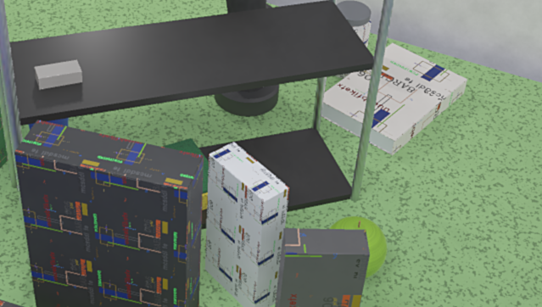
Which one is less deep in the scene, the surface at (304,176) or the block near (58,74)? The block near (58,74)
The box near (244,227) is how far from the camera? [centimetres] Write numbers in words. One hundred nine centimetres
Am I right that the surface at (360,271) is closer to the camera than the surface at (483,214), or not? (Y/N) Y
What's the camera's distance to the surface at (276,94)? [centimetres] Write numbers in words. One hundred forty-six centimetres
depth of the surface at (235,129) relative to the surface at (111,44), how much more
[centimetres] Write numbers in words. Twenty-six centimetres
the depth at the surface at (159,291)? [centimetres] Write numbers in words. One hundred seven centimetres
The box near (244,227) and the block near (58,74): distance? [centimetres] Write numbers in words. Twenty-eight centimetres
